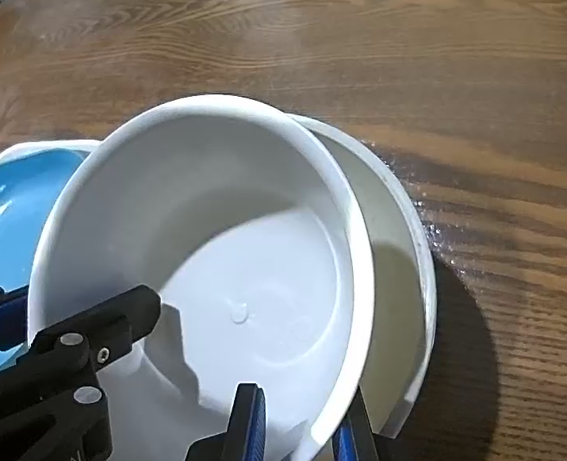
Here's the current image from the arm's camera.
Of pixel (360, 287) and pixel (310, 200), which has the smaller depth? Use a full sentence.
When pixel (360, 287) and pixel (310, 200) are compared by distance to the camera, the closer is pixel (360, 287).
whether pixel (106, 430) is farther from the viewer than pixel (154, 277)
no
closest to cam between pixel (233, 366) and pixel (356, 316)? Use a full sentence.
Comparing pixel (233, 366) with pixel (356, 316), the nearer to the camera is pixel (356, 316).
